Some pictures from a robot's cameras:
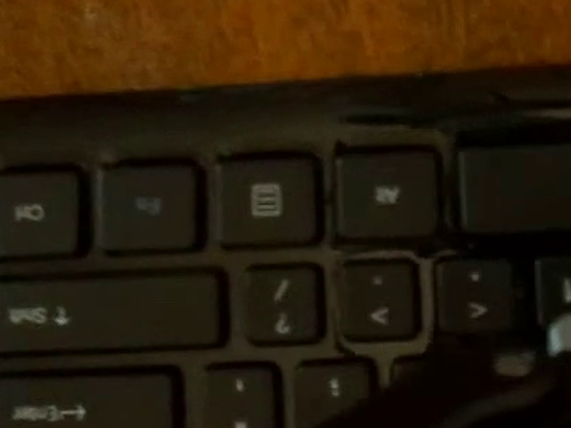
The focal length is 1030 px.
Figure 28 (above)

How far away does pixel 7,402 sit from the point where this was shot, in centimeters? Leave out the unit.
21.6

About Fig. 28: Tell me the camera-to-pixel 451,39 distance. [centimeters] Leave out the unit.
21.0

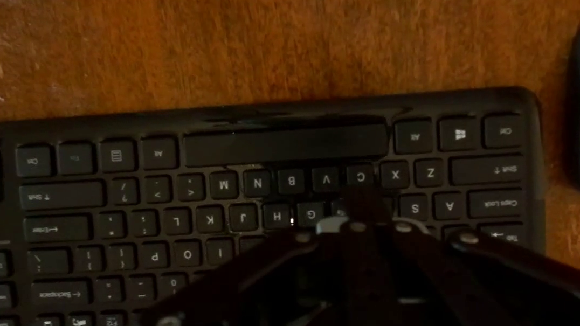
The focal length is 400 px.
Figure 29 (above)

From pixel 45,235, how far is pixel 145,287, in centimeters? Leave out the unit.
6.3

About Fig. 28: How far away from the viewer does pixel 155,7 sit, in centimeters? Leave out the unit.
22.5

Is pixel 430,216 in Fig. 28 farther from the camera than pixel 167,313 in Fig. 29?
yes

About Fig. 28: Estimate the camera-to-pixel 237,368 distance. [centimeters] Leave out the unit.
20.5

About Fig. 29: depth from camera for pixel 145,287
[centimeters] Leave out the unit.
22.4

